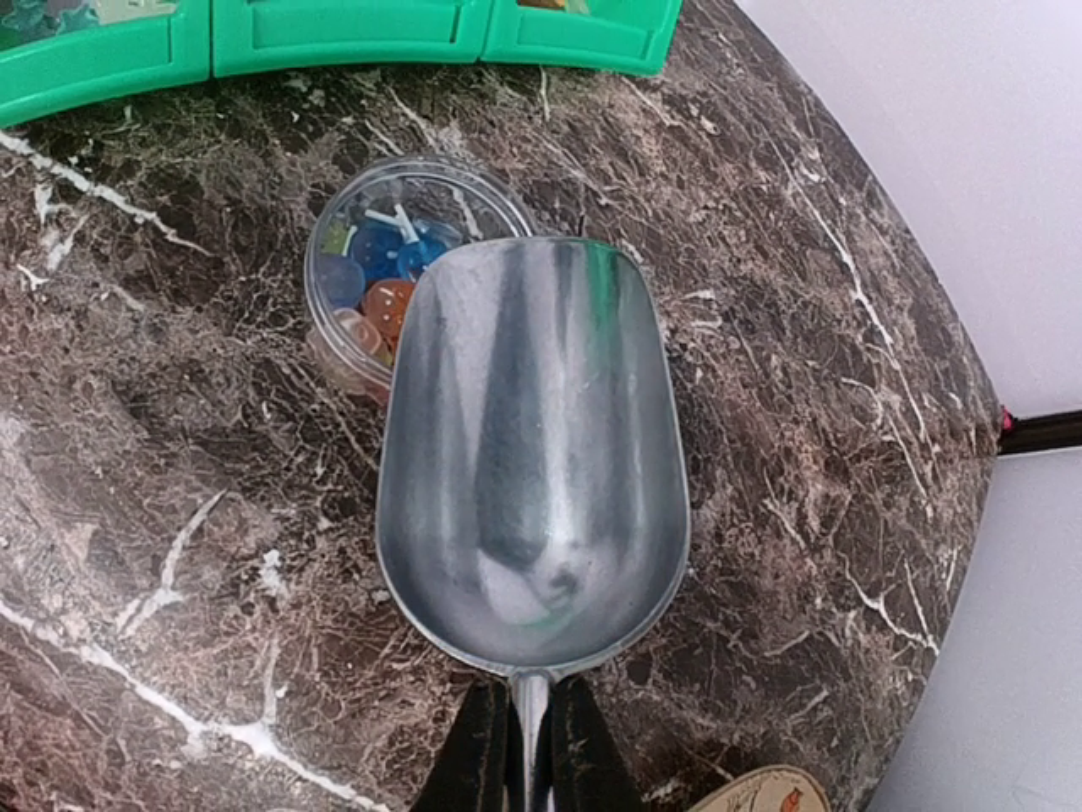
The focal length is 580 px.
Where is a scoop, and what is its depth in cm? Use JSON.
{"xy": [533, 457], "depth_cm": 11.3}
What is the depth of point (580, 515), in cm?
10.8
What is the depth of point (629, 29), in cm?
25.7
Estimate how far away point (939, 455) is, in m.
0.41
